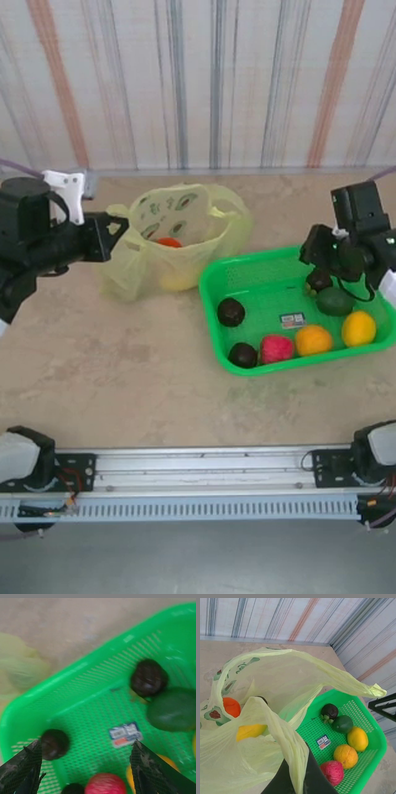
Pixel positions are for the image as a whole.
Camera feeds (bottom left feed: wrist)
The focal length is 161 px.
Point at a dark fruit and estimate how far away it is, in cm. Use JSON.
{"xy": [54, 743], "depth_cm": 28.8}
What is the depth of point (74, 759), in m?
0.325
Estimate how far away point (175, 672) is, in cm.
26.9
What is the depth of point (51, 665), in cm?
36.3
